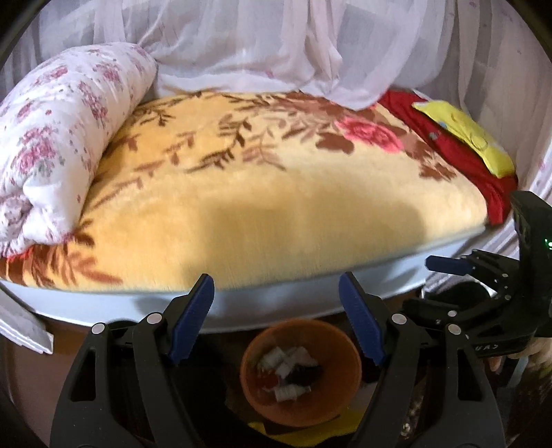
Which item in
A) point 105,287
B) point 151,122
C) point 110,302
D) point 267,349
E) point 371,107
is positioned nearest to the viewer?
point 105,287

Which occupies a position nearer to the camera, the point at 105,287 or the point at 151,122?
the point at 105,287

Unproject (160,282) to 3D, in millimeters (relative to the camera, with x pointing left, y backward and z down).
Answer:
(133, -209, 67)

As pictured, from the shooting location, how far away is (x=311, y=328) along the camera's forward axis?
0.428m

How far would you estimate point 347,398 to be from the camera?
0.300 m

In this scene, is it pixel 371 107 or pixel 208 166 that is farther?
pixel 371 107

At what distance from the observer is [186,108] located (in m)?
0.500

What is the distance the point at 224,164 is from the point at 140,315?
1.221ft

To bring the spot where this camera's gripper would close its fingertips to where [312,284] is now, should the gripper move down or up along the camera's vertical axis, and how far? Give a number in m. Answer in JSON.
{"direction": "down", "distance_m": 0.073}

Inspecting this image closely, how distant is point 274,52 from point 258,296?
0.693 metres

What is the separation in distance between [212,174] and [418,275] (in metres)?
0.658

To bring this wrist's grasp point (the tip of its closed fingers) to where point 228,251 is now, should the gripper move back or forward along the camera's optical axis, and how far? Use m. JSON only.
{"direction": "forward", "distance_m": 0.095}

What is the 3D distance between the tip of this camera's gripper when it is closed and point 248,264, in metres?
0.105

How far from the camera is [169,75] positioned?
1.740 ft

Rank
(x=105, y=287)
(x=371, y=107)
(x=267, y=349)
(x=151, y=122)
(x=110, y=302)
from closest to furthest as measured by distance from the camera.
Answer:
(x=105, y=287) < (x=110, y=302) < (x=151, y=122) < (x=267, y=349) < (x=371, y=107)

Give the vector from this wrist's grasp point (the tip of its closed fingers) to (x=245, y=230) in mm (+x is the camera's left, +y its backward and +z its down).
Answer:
(36, -105, -27)

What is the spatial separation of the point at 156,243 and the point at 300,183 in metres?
0.203

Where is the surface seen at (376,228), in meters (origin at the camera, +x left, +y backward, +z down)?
(-0.129, -0.256, 0.007)

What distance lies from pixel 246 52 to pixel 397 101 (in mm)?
573

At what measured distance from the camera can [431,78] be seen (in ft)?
1.848

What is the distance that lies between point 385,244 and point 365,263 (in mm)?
38

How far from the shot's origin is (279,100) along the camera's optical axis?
1.880ft

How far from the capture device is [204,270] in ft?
0.720

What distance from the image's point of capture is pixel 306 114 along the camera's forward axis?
53.2 centimetres

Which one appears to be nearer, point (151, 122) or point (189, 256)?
point (189, 256)

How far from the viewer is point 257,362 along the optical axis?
50.9 centimetres

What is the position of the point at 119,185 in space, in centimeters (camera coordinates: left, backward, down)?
(25.4, -26.6, -6.0)
